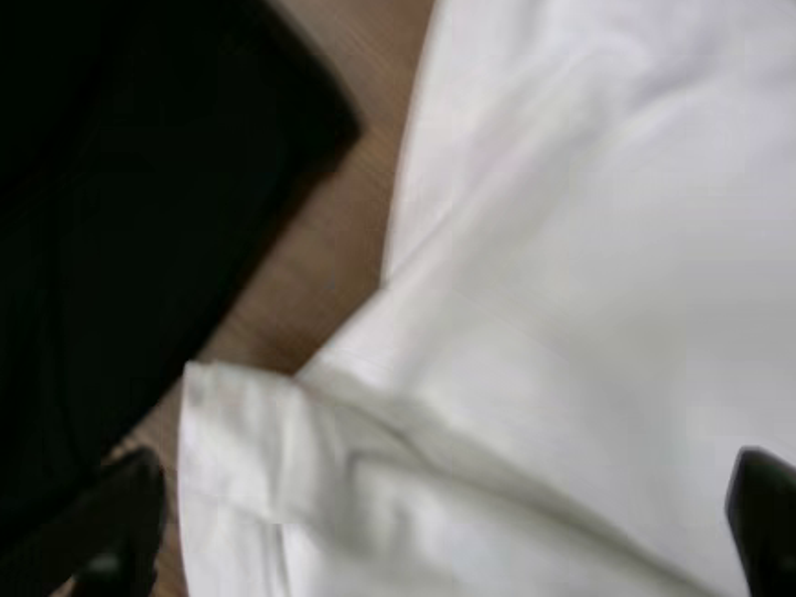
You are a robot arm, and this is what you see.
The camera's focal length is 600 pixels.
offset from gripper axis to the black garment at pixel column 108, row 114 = 11.3 cm left and 3.2 cm up
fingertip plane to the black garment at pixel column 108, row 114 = 12.5 cm
